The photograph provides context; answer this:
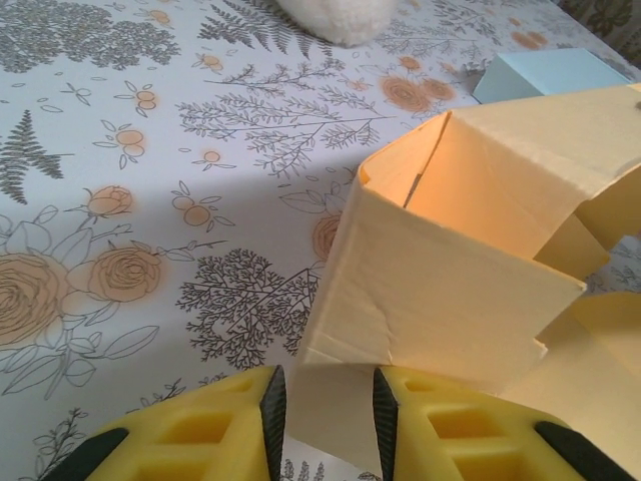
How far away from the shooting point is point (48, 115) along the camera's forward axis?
0.198 metres

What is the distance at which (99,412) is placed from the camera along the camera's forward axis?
132 millimetres

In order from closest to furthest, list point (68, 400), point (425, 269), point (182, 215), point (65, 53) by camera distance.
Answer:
point (425, 269) → point (68, 400) → point (182, 215) → point (65, 53)

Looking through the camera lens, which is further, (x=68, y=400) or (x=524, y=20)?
(x=524, y=20)

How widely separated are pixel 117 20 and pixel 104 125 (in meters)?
0.107

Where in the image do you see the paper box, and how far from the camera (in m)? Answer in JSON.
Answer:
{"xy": [451, 271], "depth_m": 0.070}

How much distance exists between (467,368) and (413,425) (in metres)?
0.026

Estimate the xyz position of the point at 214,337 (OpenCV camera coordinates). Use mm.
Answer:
(-44, 39, 158)

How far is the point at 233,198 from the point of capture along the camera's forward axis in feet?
0.665

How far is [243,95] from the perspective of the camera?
25.5cm

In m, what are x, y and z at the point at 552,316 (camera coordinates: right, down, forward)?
(0.042, 0.014, 0.071)

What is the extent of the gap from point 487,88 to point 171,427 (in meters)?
0.361

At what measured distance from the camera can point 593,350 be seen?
216 millimetres

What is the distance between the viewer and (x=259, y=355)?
0.523 feet

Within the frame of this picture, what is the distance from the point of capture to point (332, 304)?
0.266 ft

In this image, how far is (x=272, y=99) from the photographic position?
26.2 cm

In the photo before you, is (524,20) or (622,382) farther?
(524,20)

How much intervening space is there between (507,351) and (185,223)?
151 millimetres
